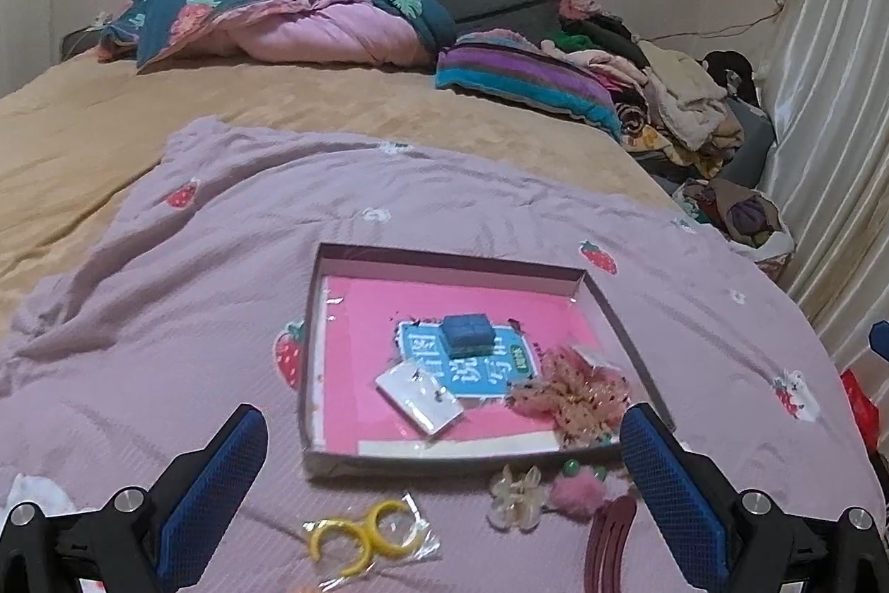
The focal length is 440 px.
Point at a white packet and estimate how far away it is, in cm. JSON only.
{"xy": [421, 400], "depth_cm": 32.9}
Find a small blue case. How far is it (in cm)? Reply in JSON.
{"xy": [468, 332], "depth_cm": 37.8}
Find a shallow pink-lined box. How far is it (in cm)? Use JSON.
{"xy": [449, 258], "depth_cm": 45.3}
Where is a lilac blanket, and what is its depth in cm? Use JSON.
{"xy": [159, 336], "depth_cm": 31.6}
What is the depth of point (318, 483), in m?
0.267
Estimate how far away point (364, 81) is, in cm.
107.5
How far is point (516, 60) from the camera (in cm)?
115.6
